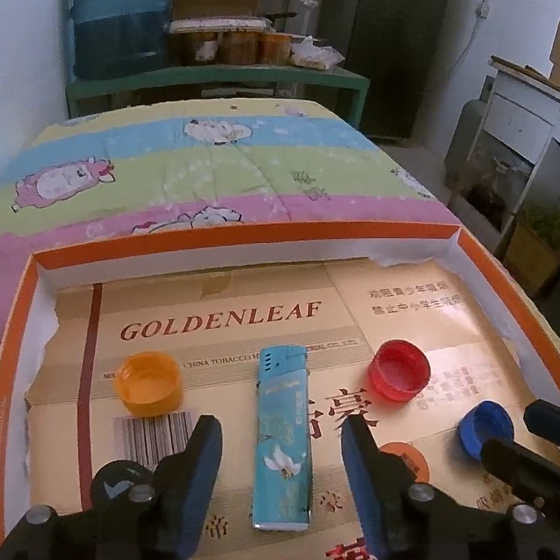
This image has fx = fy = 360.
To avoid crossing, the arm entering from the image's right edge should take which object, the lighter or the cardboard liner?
The cardboard liner
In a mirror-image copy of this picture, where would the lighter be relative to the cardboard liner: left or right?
Right
